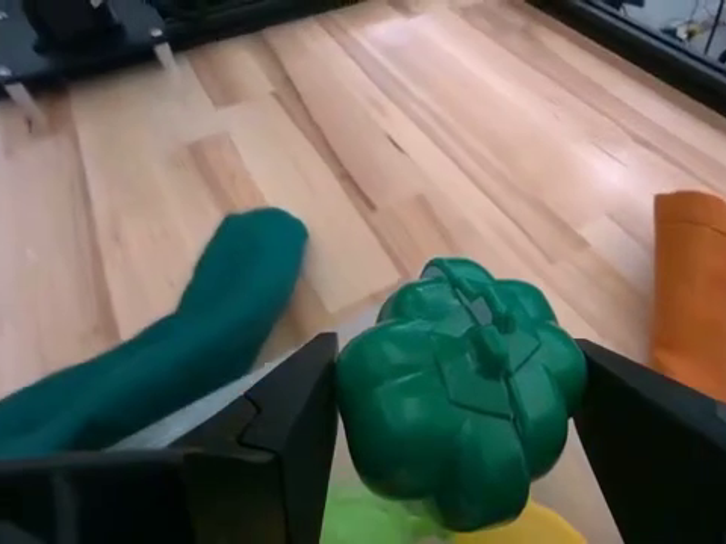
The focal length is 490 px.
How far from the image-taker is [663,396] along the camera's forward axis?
0.073m

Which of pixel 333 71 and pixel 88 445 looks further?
pixel 333 71

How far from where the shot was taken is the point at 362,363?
0.087 meters

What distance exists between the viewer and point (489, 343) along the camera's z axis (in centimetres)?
8.2

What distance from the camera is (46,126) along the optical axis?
1.239ft

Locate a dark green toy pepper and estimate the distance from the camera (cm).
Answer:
[456,384], 8.1 cm

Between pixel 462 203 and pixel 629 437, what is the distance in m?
0.216

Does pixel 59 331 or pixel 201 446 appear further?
pixel 59 331

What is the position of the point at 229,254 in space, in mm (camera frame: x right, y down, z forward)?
(-68, -9, 260)

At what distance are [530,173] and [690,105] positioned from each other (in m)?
0.140

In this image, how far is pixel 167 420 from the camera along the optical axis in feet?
0.448

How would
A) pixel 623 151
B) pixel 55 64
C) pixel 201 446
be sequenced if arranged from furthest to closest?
1. pixel 55 64
2. pixel 623 151
3. pixel 201 446

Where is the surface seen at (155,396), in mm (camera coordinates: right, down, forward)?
(-58, 35, 143)

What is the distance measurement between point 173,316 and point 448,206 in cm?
15.8

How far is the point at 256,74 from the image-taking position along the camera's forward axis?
1.304 ft

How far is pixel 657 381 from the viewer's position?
7.9 centimetres

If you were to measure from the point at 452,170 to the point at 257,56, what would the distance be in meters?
0.217

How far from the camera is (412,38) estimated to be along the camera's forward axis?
41.4 centimetres
